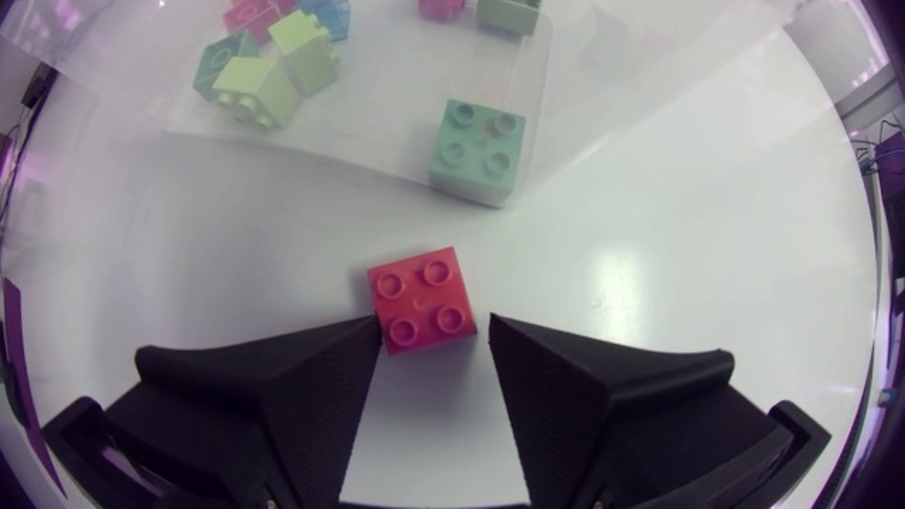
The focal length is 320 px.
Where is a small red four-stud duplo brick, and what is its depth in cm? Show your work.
Location: (422, 296)
Edges: (376, 314), (464, 290)
Apparent size = √((464 - 376)² + (314 - 290)²) = 91 px
Actual size ≈ 3.3 cm
Distance = focal length × actual size / apparent size = 320 × 3.3 / 91 = 11.6 cm
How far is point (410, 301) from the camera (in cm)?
11.6
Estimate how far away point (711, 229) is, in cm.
12.9
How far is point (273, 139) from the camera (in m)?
0.140
